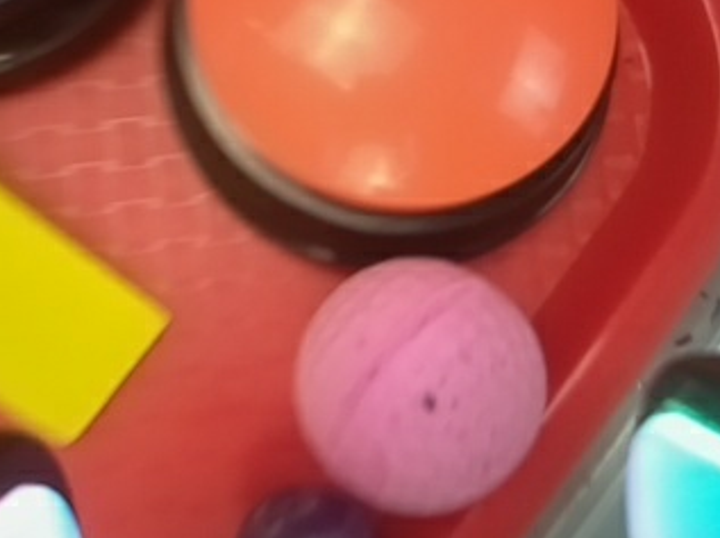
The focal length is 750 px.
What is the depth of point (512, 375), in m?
0.113
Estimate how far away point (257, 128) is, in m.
0.116
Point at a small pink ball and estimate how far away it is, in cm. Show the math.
Position in the image: (423, 366)
Opposite edges: (329, 297), (507, 475)
Apparent span = sqrt((507 - 329)^2 + (475 - 297)^2) = 252 px
True span: about 3.9 cm
Depth = focal length * true span / apparent span = 750 * 3.9 / 252 = 11.6 cm
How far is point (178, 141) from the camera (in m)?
0.147
